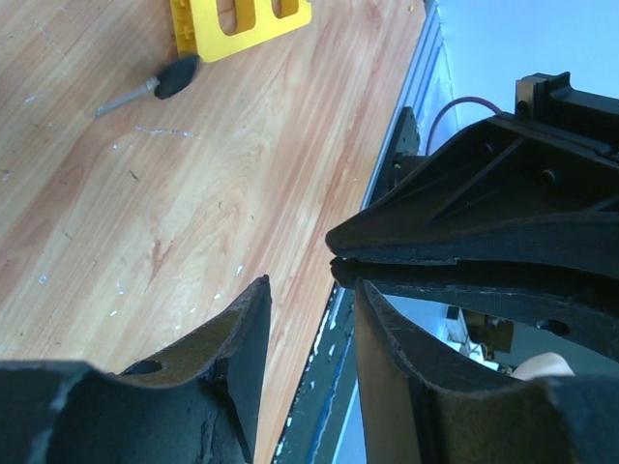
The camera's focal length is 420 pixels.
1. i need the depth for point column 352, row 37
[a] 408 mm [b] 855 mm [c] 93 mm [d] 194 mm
a
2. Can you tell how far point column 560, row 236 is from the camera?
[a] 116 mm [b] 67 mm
a
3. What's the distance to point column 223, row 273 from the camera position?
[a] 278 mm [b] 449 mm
a
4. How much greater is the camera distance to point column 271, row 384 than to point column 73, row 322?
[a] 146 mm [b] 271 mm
a
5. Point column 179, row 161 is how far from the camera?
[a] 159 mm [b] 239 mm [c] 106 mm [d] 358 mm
b
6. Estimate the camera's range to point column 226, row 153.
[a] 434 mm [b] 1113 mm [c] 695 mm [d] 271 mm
d
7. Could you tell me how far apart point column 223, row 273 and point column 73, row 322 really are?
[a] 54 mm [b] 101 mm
b
